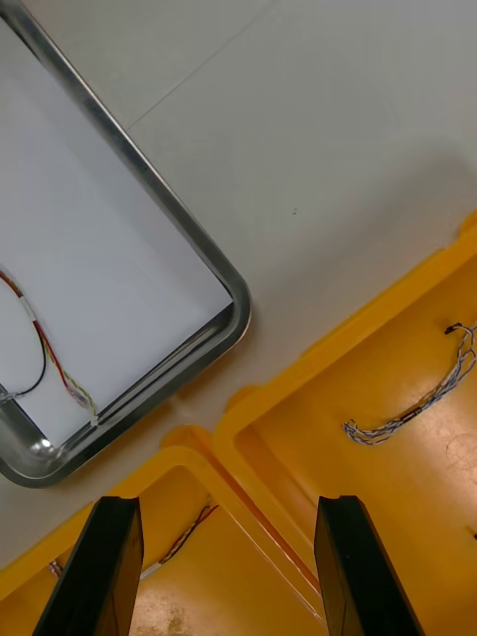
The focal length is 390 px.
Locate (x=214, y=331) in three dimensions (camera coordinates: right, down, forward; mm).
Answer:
(-13, 12, 328)

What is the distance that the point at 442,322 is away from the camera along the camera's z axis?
1.076 ft

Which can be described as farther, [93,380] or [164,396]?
[93,380]

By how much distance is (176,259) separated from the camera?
329mm

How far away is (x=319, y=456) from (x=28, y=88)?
0.393 metres

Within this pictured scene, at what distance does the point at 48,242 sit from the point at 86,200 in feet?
0.161

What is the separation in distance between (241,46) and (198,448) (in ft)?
1.040

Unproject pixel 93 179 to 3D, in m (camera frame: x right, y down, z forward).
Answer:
(-0.113, -0.114, 0.323)

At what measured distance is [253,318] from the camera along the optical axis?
1.094 ft

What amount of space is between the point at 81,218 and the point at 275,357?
201 millimetres

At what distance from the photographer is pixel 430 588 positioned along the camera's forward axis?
1.155 ft

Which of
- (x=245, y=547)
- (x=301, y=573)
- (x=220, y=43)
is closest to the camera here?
(x=301, y=573)

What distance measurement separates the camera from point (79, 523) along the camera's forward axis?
287mm

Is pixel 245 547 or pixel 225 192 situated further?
pixel 245 547

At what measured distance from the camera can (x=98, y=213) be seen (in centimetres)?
32.6

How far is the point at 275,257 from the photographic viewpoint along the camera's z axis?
328 millimetres

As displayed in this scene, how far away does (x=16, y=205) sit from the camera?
32.6cm

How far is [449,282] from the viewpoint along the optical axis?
32.4cm

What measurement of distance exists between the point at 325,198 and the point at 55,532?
0.333 metres

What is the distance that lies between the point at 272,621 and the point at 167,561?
11.3 centimetres

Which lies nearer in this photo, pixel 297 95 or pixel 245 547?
pixel 297 95

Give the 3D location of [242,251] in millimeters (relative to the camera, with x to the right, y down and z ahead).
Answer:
(11, -55, 328)

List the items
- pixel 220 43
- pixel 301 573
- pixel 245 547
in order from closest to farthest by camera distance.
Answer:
pixel 301 573 → pixel 220 43 → pixel 245 547
